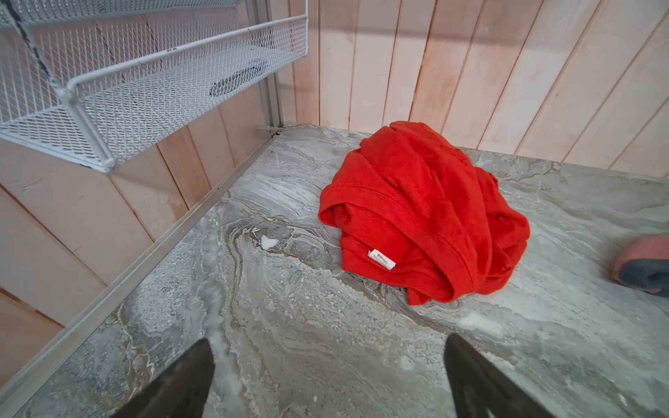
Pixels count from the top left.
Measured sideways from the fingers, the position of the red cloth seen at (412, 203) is 91 mm to the right.
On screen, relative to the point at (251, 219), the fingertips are lower.
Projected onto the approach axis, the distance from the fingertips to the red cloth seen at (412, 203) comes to 163 mm.
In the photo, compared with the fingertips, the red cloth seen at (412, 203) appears higher.
